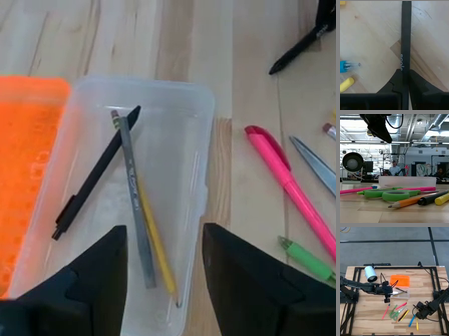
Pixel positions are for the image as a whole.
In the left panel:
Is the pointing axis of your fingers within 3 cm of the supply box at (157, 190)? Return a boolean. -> false
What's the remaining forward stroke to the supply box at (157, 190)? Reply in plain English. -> The gripper's remaining advance to be level with the supply box at (157, 190) is 18 cm.
